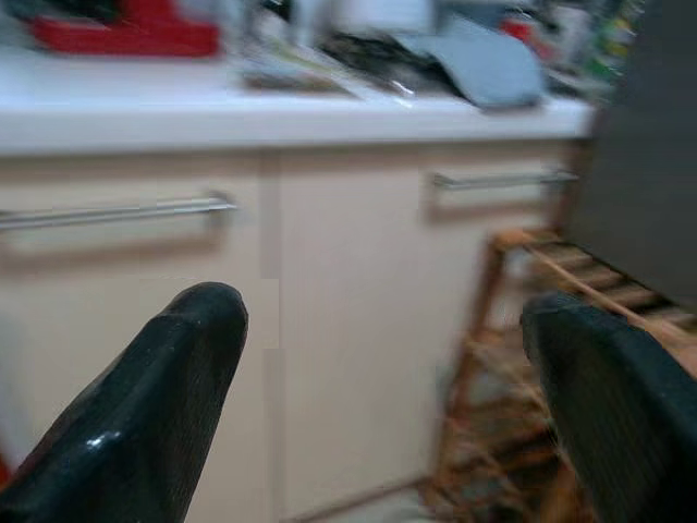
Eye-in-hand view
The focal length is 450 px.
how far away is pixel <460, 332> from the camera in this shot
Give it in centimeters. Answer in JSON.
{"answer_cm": 70.4}
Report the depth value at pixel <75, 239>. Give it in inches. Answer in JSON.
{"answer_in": 16.0}
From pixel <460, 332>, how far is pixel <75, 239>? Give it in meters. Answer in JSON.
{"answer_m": 0.539}
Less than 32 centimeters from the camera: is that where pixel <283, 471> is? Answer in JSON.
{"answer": false}
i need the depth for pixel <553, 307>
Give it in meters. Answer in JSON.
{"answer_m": 0.091}
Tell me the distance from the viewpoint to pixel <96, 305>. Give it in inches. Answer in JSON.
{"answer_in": 17.7}
